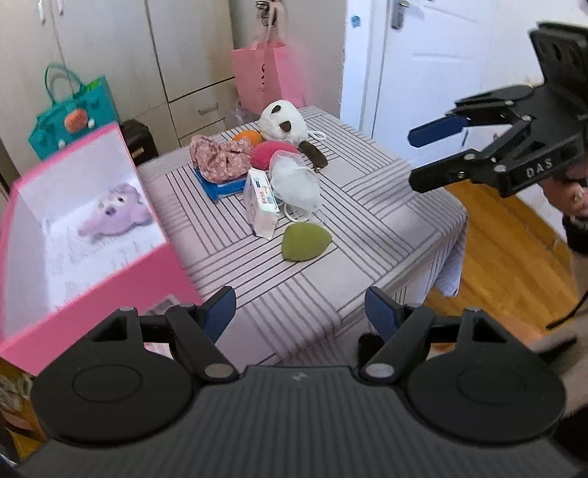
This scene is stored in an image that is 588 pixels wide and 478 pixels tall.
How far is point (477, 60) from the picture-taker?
0.887 meters

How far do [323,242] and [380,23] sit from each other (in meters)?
0.672

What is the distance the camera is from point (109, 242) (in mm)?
309

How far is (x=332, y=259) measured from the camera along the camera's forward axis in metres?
0.302

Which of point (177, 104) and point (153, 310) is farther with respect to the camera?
point (177, 104)

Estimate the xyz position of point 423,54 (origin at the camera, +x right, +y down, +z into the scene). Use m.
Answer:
(0.431, -0.590, 0.725)

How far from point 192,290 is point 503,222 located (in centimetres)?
155.4

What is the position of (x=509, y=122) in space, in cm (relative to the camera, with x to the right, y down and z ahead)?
(17.4, -8.6, 16.3)

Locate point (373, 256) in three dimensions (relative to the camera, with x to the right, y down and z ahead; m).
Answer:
(0.087, 0.033, 0.304)

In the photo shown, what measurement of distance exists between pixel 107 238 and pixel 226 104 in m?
1.048

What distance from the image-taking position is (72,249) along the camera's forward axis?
0.979 feet

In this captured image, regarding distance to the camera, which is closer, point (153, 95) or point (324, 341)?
point (324, 341)

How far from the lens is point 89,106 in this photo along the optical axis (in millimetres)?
599

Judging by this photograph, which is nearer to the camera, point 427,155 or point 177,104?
point 177,104

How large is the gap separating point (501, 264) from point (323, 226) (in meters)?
1.169

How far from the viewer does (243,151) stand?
36.9 centimetres

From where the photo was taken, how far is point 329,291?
0.276 meters

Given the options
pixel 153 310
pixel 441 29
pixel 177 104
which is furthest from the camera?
pixel 177 104

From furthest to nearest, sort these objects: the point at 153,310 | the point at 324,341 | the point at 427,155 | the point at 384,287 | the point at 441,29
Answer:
the point at 427,155
the point at 441,29
the point at 384,287
the point at 324,341
the point at 153,310

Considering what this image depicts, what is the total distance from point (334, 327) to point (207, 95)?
1.154 metres

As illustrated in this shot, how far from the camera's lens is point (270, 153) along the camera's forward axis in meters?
0.352

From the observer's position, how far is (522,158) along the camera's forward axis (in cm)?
11.2

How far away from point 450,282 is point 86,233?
60.4 centimetres
